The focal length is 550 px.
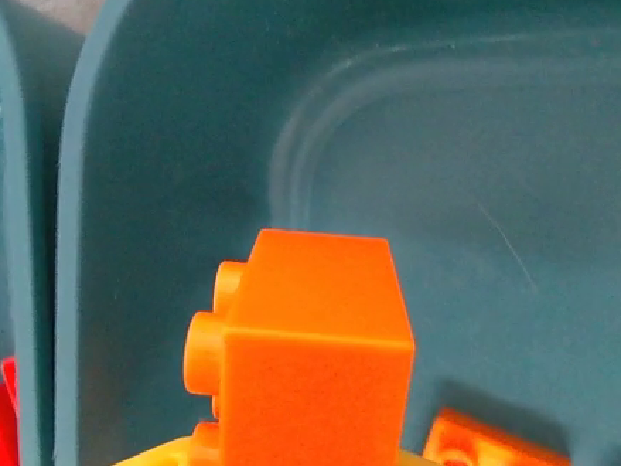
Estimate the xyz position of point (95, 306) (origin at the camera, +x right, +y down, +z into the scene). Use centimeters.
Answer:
(-4.0, 1.4, 10.2)

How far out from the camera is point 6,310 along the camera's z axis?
0.633 ft

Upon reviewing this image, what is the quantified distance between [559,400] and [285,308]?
0.10 m

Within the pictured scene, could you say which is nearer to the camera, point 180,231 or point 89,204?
point 89,204

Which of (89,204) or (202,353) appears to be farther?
(89,204)

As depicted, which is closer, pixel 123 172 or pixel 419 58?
pixel 123 172

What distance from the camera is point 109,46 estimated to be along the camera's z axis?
0.10 meters

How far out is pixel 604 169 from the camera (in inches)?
4.86

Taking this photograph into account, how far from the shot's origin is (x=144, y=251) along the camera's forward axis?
112 millimetres

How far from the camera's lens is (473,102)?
132mm

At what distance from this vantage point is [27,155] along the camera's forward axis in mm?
103

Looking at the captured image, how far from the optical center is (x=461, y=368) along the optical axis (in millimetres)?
136

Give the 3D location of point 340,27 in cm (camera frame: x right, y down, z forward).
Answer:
(0.6, -4.4, 12.2)

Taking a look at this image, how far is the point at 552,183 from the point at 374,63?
0.05m

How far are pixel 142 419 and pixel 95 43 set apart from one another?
0.247 ft

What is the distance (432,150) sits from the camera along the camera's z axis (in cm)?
13.6

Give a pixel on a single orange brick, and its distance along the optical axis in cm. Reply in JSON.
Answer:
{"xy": [311, 393], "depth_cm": 5.6}

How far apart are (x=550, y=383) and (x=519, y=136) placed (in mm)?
58
